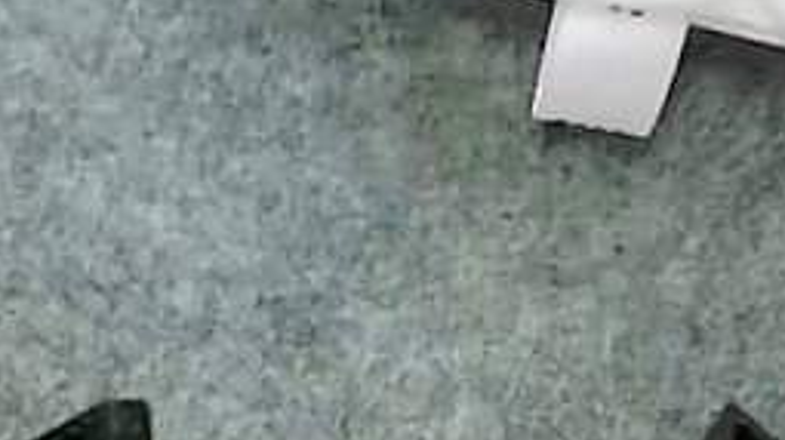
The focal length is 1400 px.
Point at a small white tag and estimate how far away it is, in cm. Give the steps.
Position in the image: (607, 66)
Edges: (543, 58), (673, 79)
Span in the image = √((673 - 543)² + (79 - 58)²) = 132 px
Physical span ≈ 1.5 cm
Distance = focal length · physical span / span in the image = 1400 · 1.5 / 132 = 15.9 cm
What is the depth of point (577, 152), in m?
0.175
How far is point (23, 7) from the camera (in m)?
0.171
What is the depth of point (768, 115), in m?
0.173
